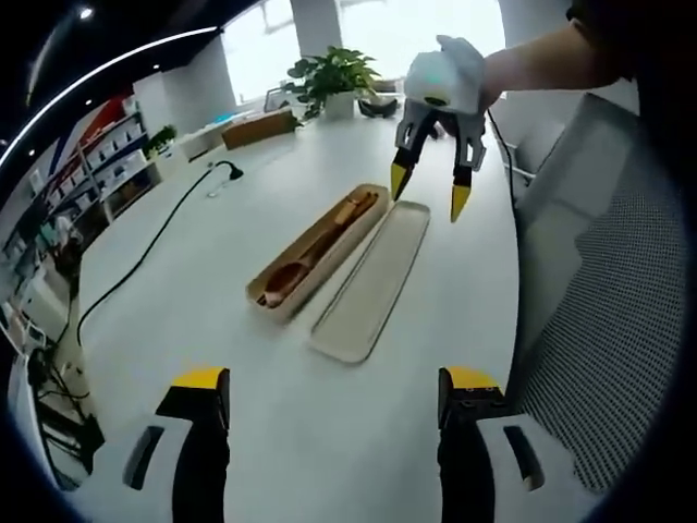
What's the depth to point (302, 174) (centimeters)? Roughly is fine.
45 centimeters.
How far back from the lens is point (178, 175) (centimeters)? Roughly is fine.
Roughly 71 centimeters from the viewpoint.
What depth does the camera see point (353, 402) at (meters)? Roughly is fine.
About 0.15 meters from the camera.
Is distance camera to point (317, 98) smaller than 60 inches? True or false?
True
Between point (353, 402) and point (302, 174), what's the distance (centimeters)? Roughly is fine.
That's roughly 42 centimeters.
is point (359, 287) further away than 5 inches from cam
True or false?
True
